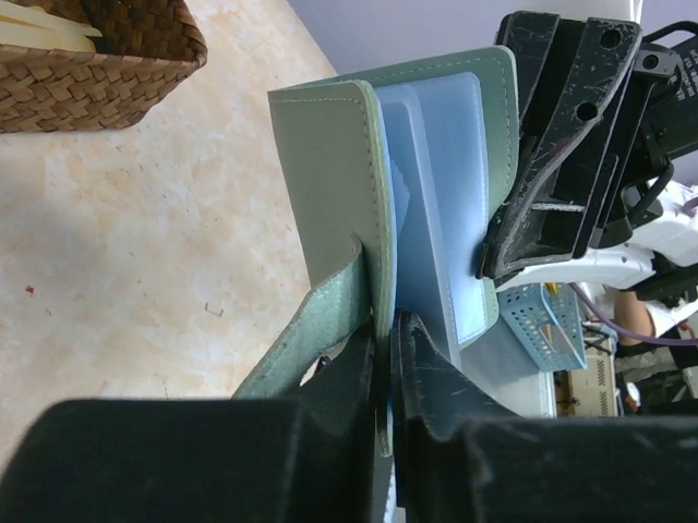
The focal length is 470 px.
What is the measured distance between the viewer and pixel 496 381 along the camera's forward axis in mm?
699

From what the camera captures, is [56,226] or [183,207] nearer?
[56,226]

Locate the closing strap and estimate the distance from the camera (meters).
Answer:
[317, 325], 0.114 meters

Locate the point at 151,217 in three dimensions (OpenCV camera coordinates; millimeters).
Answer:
(-132, -30, 328)

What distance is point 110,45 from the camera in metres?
0.336

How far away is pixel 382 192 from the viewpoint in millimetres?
114

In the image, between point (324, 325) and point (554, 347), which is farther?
point (554, 347)

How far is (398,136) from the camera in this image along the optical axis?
12.5 centimetres

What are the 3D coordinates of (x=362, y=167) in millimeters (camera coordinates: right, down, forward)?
(4, -23, 118)

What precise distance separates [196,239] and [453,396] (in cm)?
29.8

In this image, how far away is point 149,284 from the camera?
12.22 inches

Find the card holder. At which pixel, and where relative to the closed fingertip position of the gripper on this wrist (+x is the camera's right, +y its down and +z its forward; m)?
(336, 185), offset (-0.017, -0.040, -0.017)

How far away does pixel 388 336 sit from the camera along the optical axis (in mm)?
124

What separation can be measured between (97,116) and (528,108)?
0.809 feet

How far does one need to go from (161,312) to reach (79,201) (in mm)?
81

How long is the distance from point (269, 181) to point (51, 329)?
0.747 feet

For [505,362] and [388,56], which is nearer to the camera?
[388,56]

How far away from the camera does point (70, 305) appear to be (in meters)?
0.269

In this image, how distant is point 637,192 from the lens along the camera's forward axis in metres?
0.308
